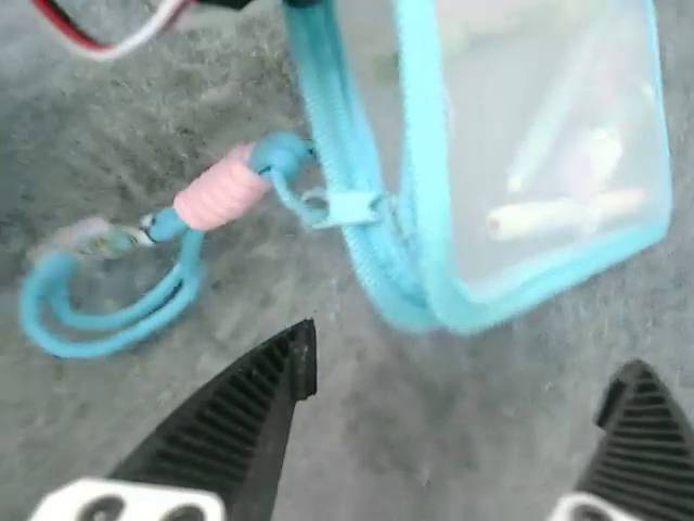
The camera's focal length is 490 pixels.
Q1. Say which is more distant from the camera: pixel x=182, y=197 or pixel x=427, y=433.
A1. Pixel x=427, y=433

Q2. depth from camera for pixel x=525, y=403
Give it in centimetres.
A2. ~24.6cm

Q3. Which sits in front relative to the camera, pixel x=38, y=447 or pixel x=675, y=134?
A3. Pixel x=38, y=447

